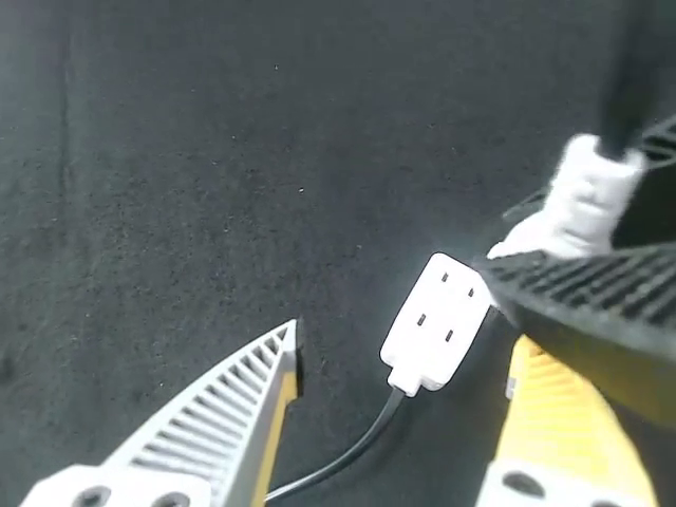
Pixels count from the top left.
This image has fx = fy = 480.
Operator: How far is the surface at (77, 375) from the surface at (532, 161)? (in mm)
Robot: They're about 240mm apart.
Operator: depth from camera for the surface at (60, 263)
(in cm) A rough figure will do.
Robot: 23cm, roughly.
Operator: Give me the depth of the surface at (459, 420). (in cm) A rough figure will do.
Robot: I'd estimate 19cm.
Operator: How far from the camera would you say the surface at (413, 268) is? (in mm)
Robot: That's 225mm.
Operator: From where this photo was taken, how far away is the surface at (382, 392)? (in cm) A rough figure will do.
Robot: That's 20cm.
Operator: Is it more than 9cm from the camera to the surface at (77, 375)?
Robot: Yes.
